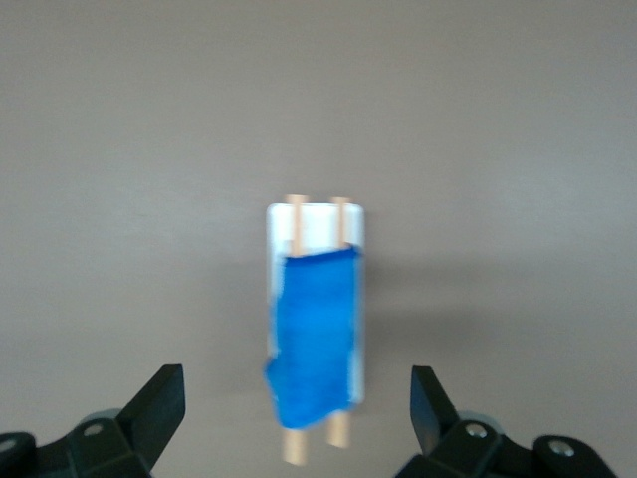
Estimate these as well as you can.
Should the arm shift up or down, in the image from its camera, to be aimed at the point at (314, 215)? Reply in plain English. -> Camera frame says up.
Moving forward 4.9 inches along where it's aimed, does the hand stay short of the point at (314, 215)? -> Yep
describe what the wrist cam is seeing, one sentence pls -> Two black gripper fingers frame a blurry white rectangular object with light wood-coloured strips and a blue cloth-like cover, on a plain grey surface.
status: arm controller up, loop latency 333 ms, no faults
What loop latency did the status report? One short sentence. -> The reported loop latency is 333 ms.
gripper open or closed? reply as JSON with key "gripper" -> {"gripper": "open"}
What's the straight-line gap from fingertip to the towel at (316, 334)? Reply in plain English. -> 7.0 inches in a straight line.
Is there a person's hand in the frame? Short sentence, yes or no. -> No, there is no hand in the frame.
